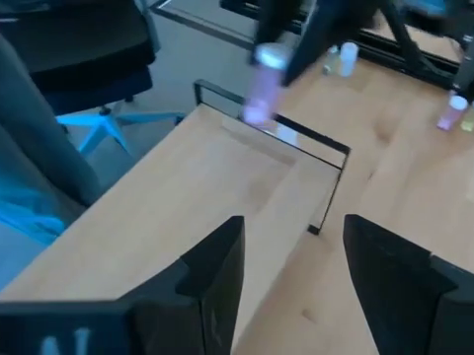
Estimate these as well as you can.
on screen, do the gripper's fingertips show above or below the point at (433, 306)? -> Above
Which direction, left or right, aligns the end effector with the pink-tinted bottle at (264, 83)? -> Left
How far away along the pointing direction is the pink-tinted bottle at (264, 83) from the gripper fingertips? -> ~149 millimeters
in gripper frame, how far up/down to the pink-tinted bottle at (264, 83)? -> 37 millimeters up
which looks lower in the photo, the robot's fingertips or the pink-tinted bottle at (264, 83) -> The robot's fingertips
